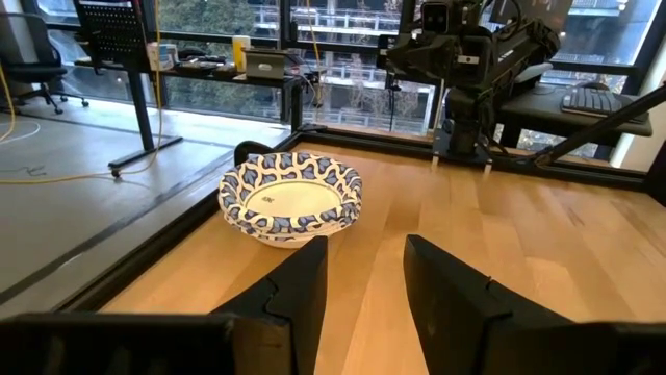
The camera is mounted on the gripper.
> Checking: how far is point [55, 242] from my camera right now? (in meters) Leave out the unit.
1.707
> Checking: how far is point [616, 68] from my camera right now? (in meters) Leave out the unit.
3.027
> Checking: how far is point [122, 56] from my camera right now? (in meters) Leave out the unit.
2.003
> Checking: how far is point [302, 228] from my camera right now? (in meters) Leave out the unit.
0.373
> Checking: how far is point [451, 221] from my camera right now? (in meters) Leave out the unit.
0.514
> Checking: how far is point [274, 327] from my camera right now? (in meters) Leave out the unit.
0.051
